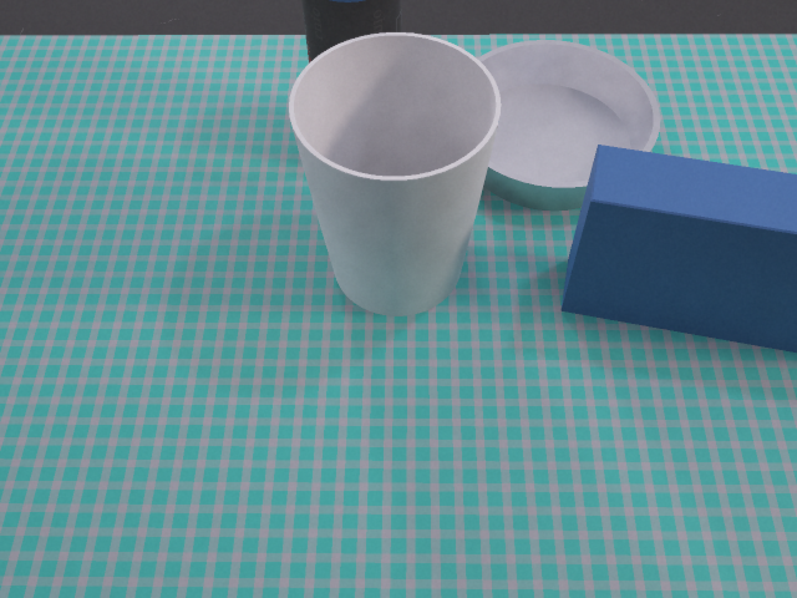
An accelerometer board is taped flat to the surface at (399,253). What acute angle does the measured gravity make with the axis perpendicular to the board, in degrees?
about 85°

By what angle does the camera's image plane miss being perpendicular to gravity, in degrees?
about 34°

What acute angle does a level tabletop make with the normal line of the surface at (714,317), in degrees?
about 0°

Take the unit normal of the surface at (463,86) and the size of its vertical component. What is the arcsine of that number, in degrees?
about 5°

